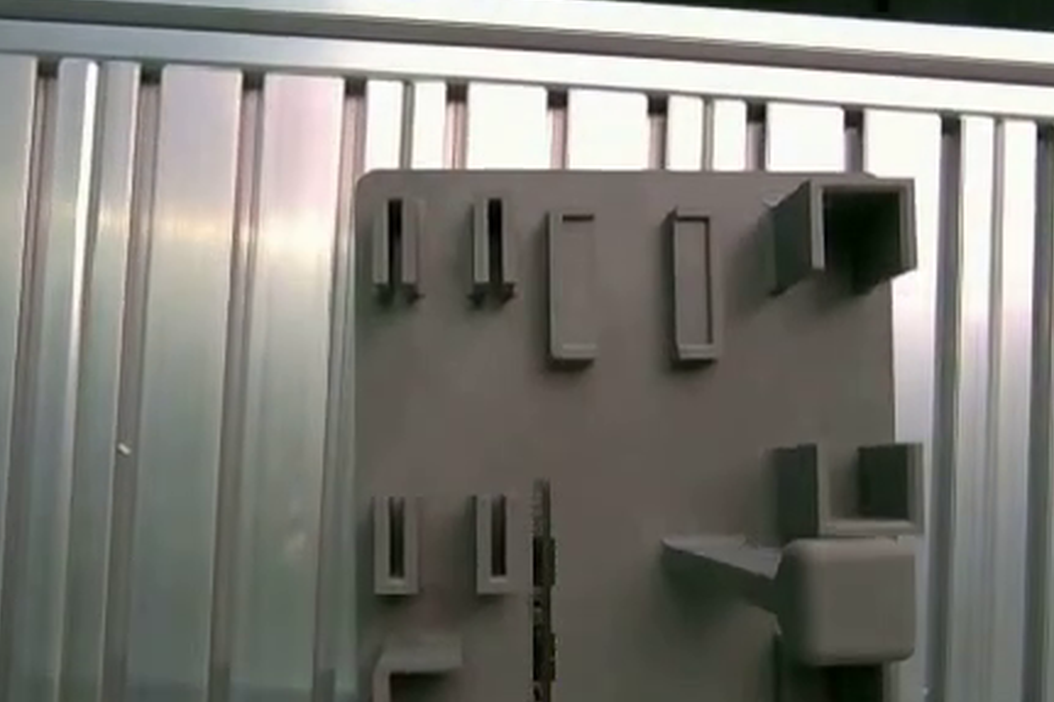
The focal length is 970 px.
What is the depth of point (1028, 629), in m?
0.38
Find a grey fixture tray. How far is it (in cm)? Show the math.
Location: (661, 346)
Edges: (359, 461), (916, 448)
Apparent size = √((916 − 359)² + (461 − 448)²) = 557 px
Actual size ≈ 20.0 cm
Distance = focal length × actual size ÷ apparent size = 970 × 20.0 ÷ 557 = 34.8 cm
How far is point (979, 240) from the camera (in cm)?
38.4
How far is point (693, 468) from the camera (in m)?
0.37
